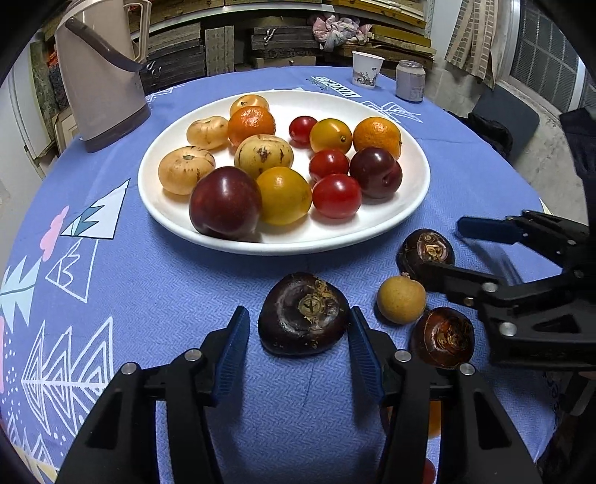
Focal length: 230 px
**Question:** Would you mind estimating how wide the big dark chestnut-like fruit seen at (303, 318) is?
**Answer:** 44 mm

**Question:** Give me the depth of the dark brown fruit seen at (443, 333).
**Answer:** 100 mm

